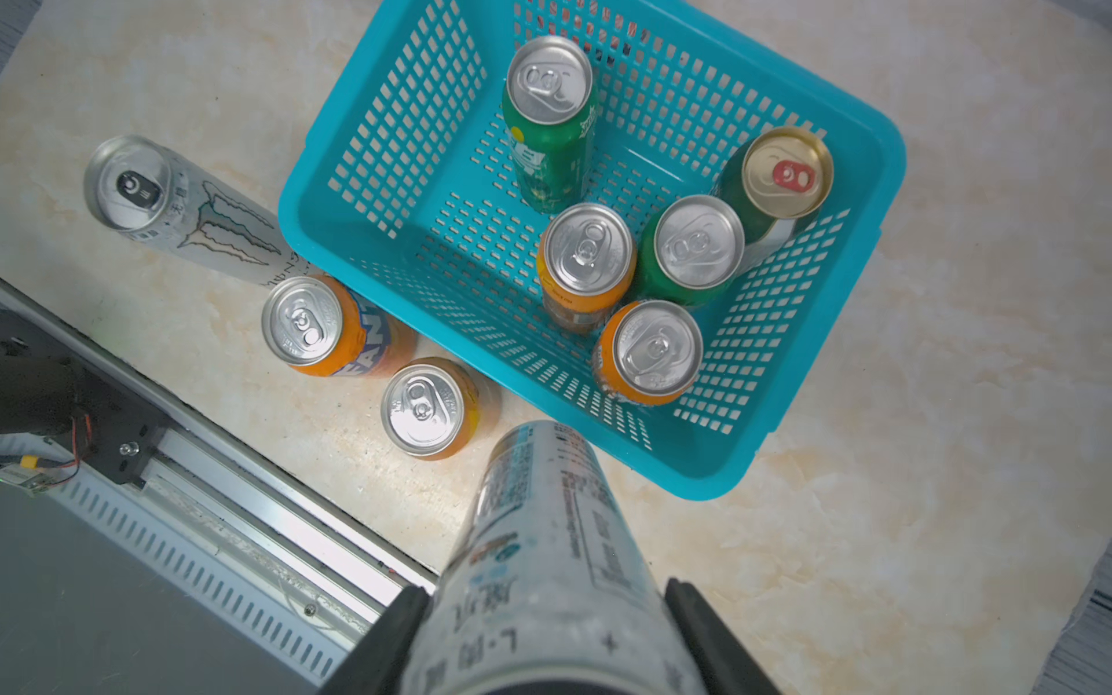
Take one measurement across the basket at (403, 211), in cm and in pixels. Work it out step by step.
Physical size: about 35.4 cm
Edge pixels: (348, 61), (827, 331)
Size in the image = sqrt((827 - 348)^2 + (331 - 61)^2) = 550 px
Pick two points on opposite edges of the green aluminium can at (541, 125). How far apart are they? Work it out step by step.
Physical size: about 6.0 cm
Edge pixels: (508, 133), (598, 114)
Size in the image = sqrt((598 - 508)^2 + (133 - 114)^2) = 92 px
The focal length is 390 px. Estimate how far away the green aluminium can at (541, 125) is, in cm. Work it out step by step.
Distance = focal length * physical size / size in the image = 390 * 6.0 / 92 = 25.4 cm
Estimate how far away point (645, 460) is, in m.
0.244
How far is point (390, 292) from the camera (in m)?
0.255
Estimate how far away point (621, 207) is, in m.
0.354
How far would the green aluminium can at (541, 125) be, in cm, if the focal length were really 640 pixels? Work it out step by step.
Distance = focal length * physical size / size in the image = 640 * 6.0 / 92 = 41.7 cm
